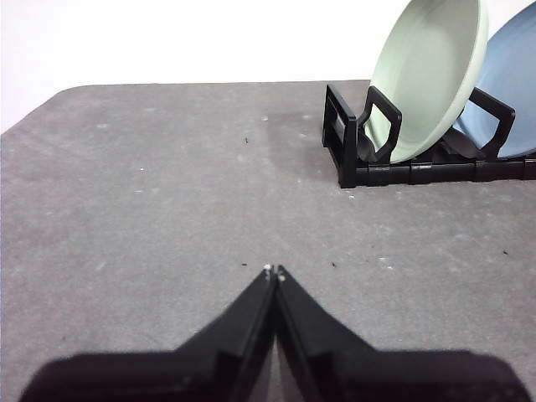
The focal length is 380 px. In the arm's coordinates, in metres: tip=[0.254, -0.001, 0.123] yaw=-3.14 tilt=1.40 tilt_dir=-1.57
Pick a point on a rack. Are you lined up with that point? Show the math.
Rack: pixel (419, 163)
Where the gripper would land, going straight down: below the image
Gap right in the image ≈ 0.157 m
Gap up in the image ≈ 0.275 m
Image right, in the arm's axes = (cos(yaw), sin(yaw)) = (cos(-3.14), sin(-3.14)) = (-1.000, -0.002)
Image up, in the arm's axes = (-sin(yaw), cos(yaw)) = (0.002, -1.000)
Move = gap right × image right + gap up × image up = 0.157 × (-1.000, -0.002) + 0.275 × (0.002, -1.000) = (-0.156, -0.275) m
New position = tip + move = (0.254, -0.001) + (-0.156, -0.275) = (0.098, -0.276) m
Distance to move = √((-0.156)² + (-0.275)²) = 0.316 m
Lined up (within 0.02 m)? 0.316 ≥ 0.02, so no
